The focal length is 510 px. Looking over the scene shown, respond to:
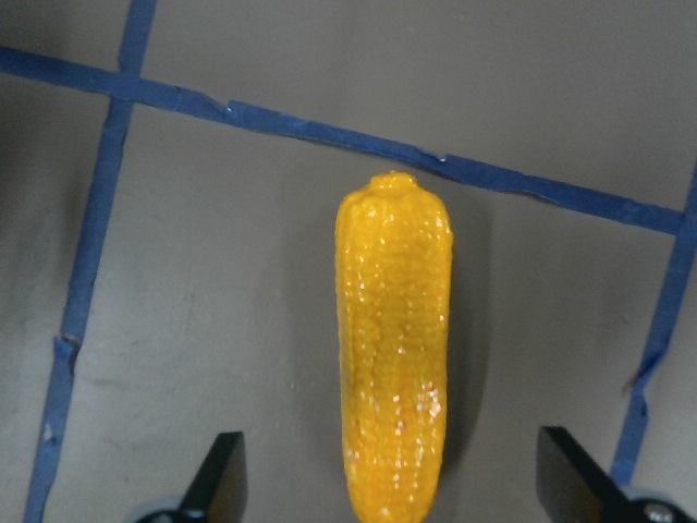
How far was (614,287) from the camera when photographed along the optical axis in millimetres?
208

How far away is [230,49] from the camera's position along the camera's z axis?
200 mm

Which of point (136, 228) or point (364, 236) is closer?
point (364, 236)

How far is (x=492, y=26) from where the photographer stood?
0.659ft

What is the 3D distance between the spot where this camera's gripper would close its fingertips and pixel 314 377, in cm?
5.6

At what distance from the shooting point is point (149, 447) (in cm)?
20.9

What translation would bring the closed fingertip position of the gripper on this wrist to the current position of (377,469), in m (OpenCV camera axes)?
(-0.003, 0.014, 0.015)

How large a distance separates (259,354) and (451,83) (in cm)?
13.4

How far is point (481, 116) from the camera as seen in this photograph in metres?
0.203

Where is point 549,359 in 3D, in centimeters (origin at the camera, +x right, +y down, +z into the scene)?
(8.2, 4.0, 21.0)

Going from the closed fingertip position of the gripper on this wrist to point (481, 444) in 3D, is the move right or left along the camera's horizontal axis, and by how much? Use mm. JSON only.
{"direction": "right", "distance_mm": 43}

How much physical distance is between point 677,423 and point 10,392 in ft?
0.913

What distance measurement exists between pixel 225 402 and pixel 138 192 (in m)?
0.092

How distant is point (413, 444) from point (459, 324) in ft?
0.180

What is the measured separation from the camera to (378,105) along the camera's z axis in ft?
0.663

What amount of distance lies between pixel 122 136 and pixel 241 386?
111mm

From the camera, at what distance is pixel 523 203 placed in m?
0.205

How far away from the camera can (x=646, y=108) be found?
0.669ft

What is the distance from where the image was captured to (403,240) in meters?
0.170

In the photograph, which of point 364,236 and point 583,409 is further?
point 583,409

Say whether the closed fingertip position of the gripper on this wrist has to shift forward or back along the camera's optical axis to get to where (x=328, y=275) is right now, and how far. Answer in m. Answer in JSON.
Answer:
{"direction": "forward", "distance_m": 0.046}

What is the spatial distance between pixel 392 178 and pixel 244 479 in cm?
10.8

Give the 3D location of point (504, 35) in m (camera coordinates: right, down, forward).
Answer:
(0.061, -0.090, 0.201)

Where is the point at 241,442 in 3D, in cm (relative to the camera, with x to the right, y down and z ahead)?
(-3.1, 5.1, 14.2)

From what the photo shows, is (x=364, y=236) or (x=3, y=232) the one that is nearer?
(x=364, y=236)
